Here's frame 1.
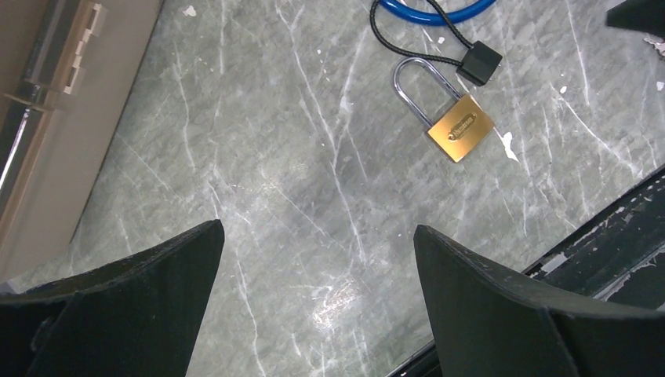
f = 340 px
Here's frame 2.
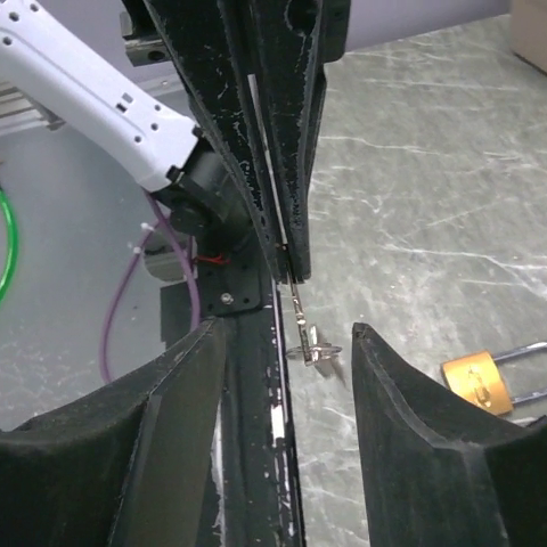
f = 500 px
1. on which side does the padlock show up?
right
